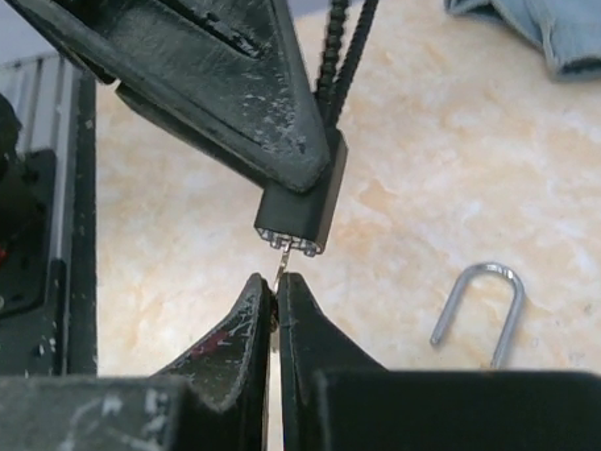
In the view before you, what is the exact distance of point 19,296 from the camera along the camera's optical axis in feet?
1.33

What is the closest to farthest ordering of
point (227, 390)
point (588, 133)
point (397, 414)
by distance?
point (397, 414) → point (227, 390) → point (588, 133)

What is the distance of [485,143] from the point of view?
461 mm

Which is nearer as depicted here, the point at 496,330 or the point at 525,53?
the point at 496,330

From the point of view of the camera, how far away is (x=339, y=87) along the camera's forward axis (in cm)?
14.4

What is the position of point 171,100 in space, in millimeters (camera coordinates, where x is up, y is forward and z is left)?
(30, 125, 31)

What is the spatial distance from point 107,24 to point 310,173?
0.208 ft

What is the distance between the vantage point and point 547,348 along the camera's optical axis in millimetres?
335

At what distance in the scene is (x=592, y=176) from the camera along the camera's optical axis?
1.385 ft

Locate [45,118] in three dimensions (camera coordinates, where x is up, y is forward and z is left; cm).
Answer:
(12.3, 57.9, 29.1)

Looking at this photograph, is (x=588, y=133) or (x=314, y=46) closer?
(x=588, y=133)

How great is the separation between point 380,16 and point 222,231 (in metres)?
0.36

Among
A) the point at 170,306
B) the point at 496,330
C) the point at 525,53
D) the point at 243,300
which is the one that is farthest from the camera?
the point at 525,53

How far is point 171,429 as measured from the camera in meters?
0.03

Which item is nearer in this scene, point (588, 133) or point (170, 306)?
point (170, 306)

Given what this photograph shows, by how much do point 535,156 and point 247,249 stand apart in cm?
26.0

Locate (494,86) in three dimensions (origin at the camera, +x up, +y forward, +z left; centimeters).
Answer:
(13.9, 51.1, -19.3)

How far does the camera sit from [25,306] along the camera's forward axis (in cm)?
40.1

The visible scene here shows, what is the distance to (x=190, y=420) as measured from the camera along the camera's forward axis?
1.33 inches

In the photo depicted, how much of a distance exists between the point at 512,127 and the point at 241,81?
405 millimetres

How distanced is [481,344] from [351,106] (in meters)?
0.28

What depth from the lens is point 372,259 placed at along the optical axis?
398 millimetres

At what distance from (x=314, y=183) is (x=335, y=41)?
0.137 ft
